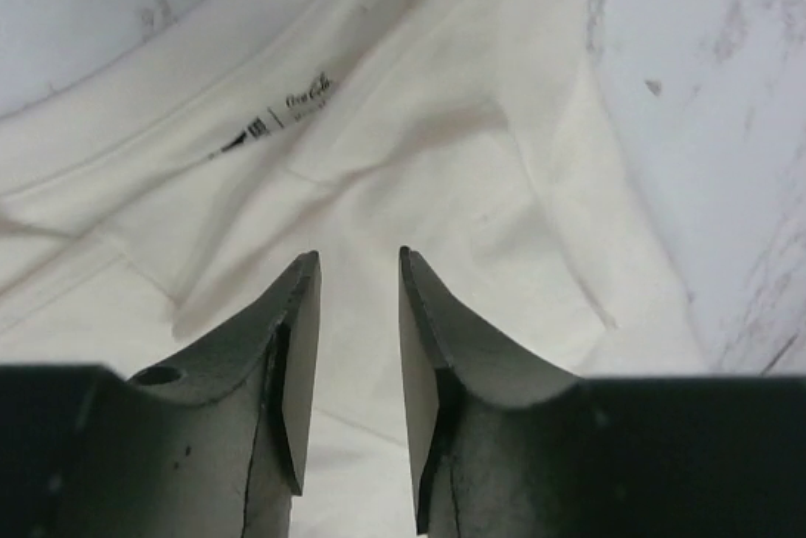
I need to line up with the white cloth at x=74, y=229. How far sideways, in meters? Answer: left: 0.083 meters
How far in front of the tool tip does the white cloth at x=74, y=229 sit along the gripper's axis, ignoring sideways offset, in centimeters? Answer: 1.8 centimeters
